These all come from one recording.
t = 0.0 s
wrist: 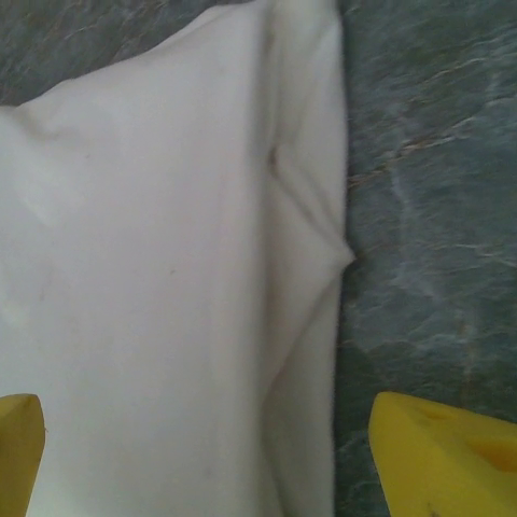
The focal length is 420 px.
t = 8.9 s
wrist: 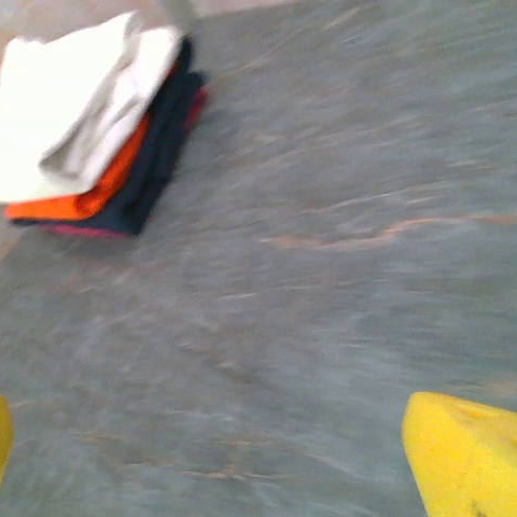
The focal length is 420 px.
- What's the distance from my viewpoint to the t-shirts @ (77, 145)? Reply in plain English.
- Its depth is about 0.377m.
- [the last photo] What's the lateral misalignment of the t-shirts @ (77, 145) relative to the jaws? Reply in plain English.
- Around 0.115m left.
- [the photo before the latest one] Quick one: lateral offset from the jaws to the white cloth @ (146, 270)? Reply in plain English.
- I'd say 0.021m left.
